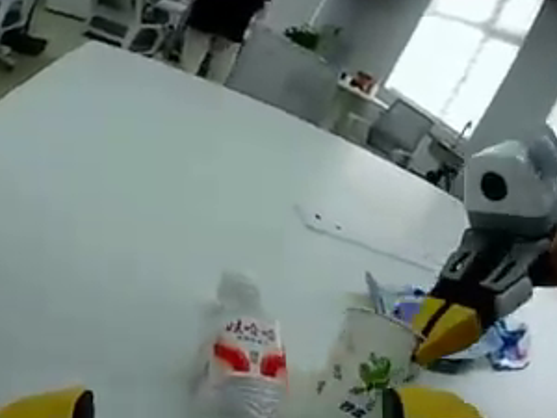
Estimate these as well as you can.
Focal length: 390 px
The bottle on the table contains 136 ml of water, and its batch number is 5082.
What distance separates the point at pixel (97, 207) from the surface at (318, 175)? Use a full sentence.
In the real scene, the point at pixel (97, 207) and the surface at (318, 175) are separated by 470 mm, point to point.
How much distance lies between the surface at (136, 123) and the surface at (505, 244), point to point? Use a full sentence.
Going straight from the surface at (136, 123) to the surface at (505, 244) covers 506 mm.
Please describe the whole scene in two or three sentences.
A white table fills much of the tilted view, holding a clear bottle with a red and white label, a patterned cup and some crumpled, colourful packaging. A robotic gripper with yellow fingertips reaches in from the right towards the cup, and further yellow tips appear along the bottom edge. In the background there are office chairs, a person standing, a grey partition and a bright window.
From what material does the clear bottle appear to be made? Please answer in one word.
Plastic
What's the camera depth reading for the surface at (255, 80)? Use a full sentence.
Looking through the camera, the surface at (255, 80) is about 1628 mm away.
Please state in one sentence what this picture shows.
The picture shows a robotic gripper with yellow fingertips at a cup on a white table, beside a clear bottle with a red and white label.
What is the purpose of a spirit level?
A spirit level is used to check whether a surface is perfectly horizontal or vertical.
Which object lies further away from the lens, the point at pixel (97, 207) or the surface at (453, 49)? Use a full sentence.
Comparing how far the point at pixel (97, 207) and the surface at (453, 49) are from the camera, the farther is the surface at (453, 49).
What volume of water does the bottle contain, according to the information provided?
The bottle contains 136 ml of water.
